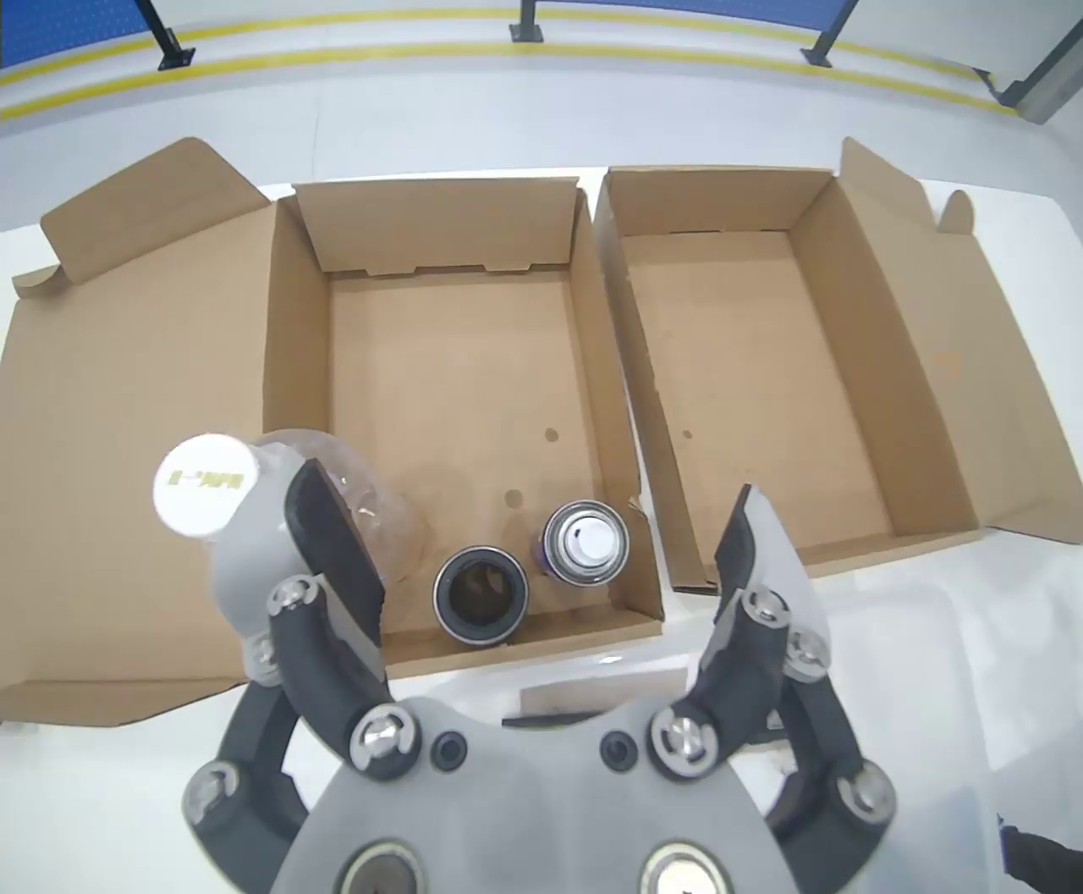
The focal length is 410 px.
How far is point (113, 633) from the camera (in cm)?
22.2
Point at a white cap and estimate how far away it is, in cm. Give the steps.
Pixel: (207, 495)
Opposite edges: (169, 528), (233, 437)
Size in the image = sqrt((233 - 169)^2 + (528 - 437)^2) = 111 px
Physical size ≈ 2.9 cm
Depth = focal length * physical size / size in the image = 410 * 2.9 / 111 = 10.7 cm
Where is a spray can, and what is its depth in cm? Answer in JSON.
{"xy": [585, 541], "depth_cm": 18.4}
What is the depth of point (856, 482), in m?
0.327
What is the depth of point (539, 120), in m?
1.461
